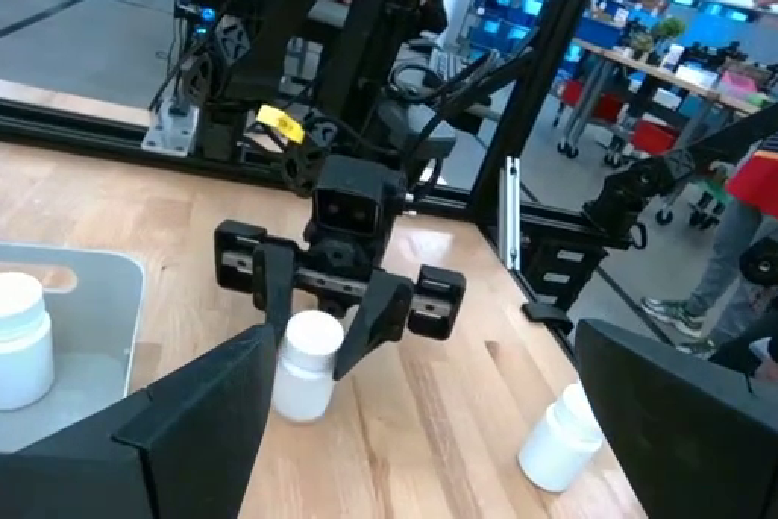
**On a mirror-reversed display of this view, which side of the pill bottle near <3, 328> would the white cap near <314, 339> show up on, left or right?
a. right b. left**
b. left

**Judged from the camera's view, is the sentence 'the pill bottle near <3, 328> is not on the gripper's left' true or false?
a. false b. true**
a. false

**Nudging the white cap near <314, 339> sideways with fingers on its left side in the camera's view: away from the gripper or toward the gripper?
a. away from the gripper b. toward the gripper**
b. toward the gripper

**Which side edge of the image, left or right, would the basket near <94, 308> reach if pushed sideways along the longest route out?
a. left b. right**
b. right

